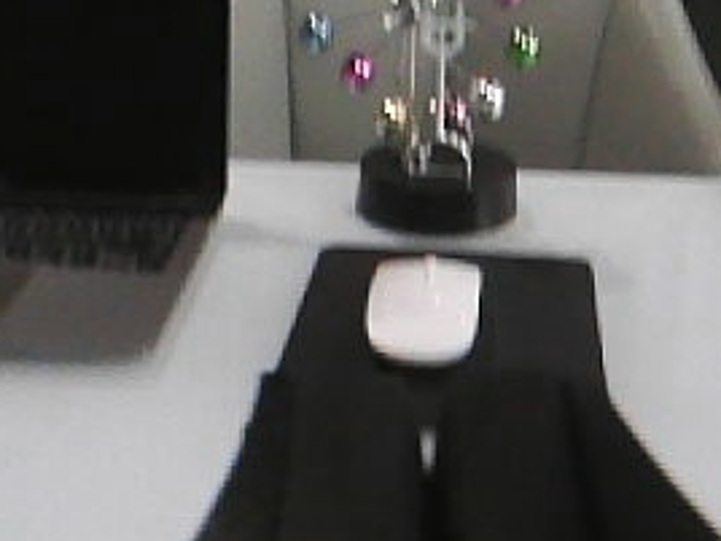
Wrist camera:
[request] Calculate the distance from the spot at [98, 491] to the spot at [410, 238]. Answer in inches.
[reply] 12.2 in
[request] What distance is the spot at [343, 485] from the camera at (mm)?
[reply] 102 mm
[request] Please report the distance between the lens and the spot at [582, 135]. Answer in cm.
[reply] 106.0 cm
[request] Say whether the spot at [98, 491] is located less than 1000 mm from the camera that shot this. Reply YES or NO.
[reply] YES
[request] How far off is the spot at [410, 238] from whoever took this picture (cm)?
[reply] 82.4 cm
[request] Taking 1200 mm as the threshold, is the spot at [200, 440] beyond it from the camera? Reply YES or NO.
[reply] NO
